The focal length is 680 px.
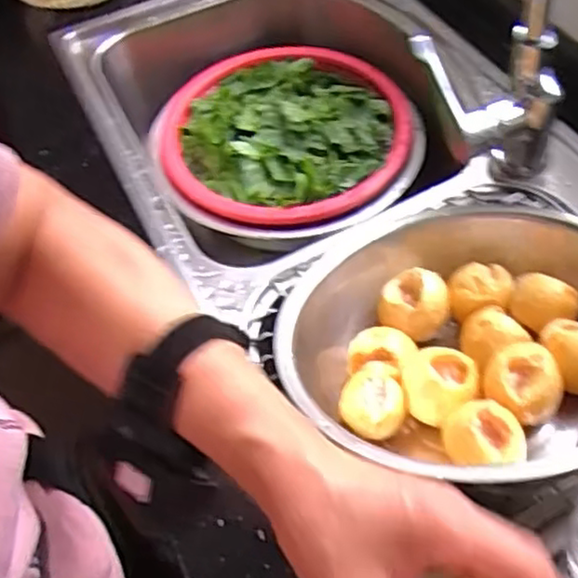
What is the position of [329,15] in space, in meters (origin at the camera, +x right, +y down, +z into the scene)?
(0.059, -0.391, 0.944)

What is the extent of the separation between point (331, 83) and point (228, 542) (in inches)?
25.54

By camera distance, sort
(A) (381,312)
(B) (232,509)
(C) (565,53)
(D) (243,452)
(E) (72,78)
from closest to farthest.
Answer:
(D) (243,452) < (B) (232,509) < (A) (381,312) < (C) (565,53) < (E) (72,78)

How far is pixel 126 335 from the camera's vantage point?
0.35 metres

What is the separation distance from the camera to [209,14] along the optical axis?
976mm

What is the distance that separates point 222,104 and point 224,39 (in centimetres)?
17.4

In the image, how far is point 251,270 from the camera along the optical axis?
666 mm

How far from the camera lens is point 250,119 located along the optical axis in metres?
0.88

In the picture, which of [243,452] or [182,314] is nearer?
[243,452]

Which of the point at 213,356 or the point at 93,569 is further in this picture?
the point at 93,569

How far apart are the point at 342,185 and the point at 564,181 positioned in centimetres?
26.0

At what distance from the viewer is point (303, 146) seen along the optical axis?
851 mm

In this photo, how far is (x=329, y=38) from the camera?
96.1cm

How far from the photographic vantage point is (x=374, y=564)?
0.28 metres

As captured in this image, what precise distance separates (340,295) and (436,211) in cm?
12.9

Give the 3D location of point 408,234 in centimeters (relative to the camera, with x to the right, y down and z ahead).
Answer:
(12.3, -5.7, 68.9)

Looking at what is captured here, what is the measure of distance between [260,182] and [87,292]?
51.1 centimetres

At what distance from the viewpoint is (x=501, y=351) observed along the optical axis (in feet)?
1.80

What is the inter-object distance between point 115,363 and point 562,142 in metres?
0.55

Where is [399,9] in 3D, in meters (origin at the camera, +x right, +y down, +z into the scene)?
(0.152, -0.382, 0.899)

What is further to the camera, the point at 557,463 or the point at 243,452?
the point at 557,463

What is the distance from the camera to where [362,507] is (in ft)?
0.95

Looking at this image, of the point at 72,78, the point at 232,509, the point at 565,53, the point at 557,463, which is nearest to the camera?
the point at 557,463
